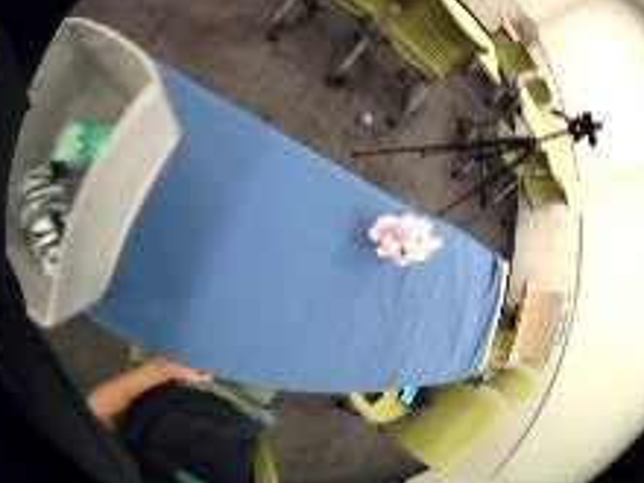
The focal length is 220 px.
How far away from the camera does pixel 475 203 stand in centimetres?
196.6

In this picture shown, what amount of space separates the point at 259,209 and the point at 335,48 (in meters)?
1.71

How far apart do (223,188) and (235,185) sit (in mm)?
21

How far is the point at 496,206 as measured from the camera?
6.951ft

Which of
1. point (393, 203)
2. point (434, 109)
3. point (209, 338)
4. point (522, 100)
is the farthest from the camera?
point (434, 109)

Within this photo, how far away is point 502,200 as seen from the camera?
2159 mm

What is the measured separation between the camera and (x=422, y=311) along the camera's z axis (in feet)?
1.85

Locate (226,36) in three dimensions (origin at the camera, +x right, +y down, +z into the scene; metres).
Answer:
(-0.669, -1.285, 0.969)

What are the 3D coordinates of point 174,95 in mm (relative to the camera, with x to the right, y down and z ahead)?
(-275, -244, 293)

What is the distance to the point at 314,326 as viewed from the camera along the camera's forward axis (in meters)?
0.43

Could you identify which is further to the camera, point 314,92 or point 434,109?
point 434,109

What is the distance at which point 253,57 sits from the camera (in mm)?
1056

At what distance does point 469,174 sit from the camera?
72.60 inches

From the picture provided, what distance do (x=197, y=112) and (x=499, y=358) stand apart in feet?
7.17

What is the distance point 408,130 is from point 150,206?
182.9 centimetres

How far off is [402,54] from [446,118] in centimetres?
126.8

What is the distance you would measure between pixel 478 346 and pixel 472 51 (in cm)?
139.8

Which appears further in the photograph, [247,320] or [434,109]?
[434,109]

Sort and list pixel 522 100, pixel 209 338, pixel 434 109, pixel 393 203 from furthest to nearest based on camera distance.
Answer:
pixel 434 109
pixel 522 100
pixel 393 203
pixel 209 338

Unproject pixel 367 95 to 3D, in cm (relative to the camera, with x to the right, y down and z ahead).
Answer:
(33.9, -110.0, 140.7)

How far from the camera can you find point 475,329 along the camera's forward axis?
708mm

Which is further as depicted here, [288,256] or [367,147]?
[367,147]

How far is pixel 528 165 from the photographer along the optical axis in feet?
4.93
